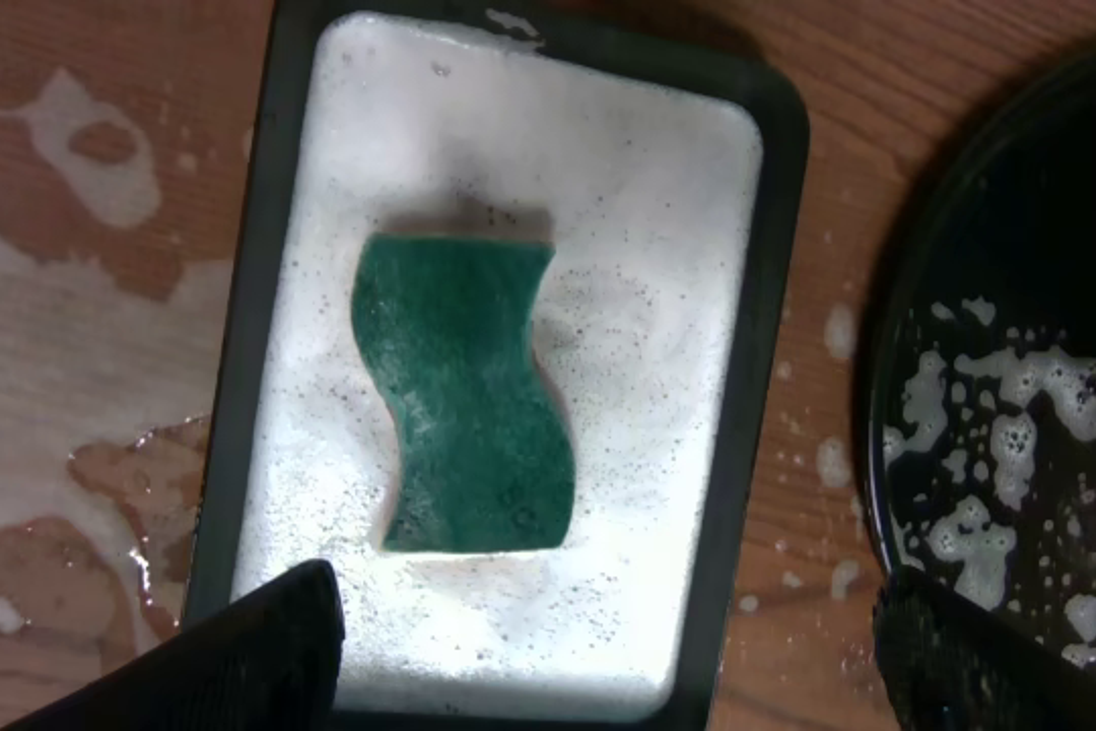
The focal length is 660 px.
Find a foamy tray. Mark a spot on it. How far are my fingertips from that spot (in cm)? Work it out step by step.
Where the fingertips would meet: pixel (604, 599), depth: about 9.5 cm
Foamy tray: pixel (498, 120), depth: about 24.8 cm
Forward = object depth - fingertip depth = 24.8 - 9.5 = 15.3 cm
Right of the fingertips: about -4.2 cm
Down from the fingertips: about -12.6 cm
Total distance = sqrt(forward^2 + right^2 + down^2) = sqrt(15.3^2 + (-4.2)^2 + (-12.6)^2) = 20.3 cm
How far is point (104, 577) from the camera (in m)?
0.24
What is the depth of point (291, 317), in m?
0.24
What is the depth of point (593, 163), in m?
0.26
